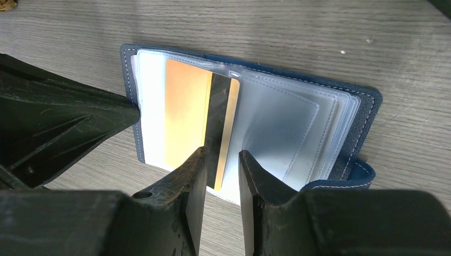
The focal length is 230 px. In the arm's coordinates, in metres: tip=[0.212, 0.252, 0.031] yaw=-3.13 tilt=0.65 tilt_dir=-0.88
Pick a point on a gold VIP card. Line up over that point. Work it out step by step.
Gold VIP card: pixel (201, 92)
Where the gripper would land: (226, 150)
Offset right in the picture ≈ -0.017 m
Offset up in the picture ≈ 0.039 m
Picture right, in the arm's axes = (cos(yaw), sin(yaw)) = (cos(-3.13), sin(-3.13)) = (-1.000, -0.012)
Picture up, in the arm's axes = (-sin(yaw), cos(yaw)) = (0.012, -1.000)
Move = offset right * picture right + offset up * picture up = -0.017 * (-1.000, -0.012) + 0.039 * (0.012, -1.000) = (0.017, -0.039) m
New position = tip + move = (0.212, 0.252) + (0.017, -0.039) = (0.229, 0.213) m
Length of the move = sqrt(0.017^2 + (-0.039)^2) = 0.043 m
Lined up to begin with (within 0.02 m)? 0.043 >= 0.02, so no
